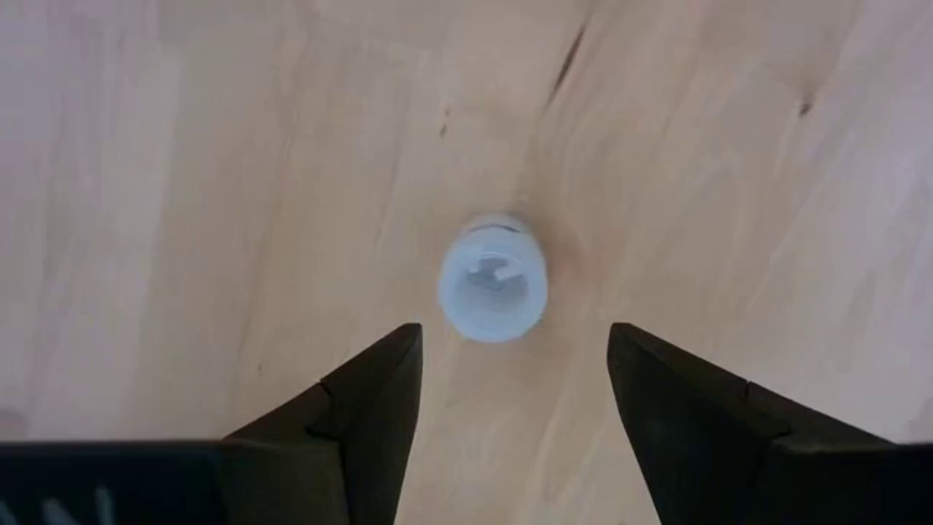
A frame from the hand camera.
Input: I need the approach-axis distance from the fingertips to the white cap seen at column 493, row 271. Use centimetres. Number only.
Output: 3.1
